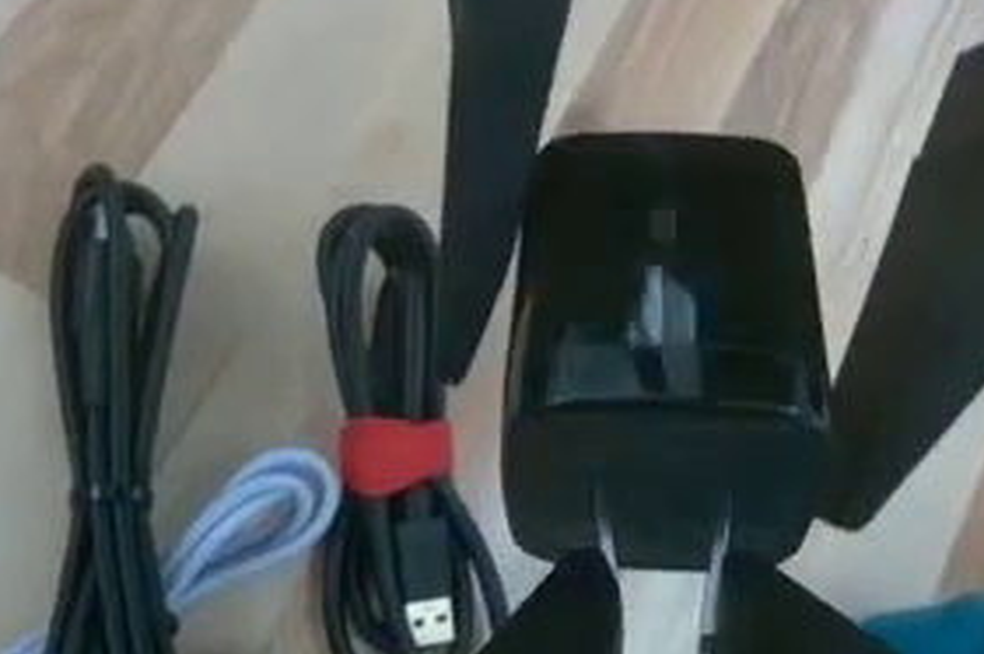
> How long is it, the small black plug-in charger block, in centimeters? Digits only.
4.7
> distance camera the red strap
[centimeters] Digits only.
28.2
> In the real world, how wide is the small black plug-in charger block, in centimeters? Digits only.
3.1
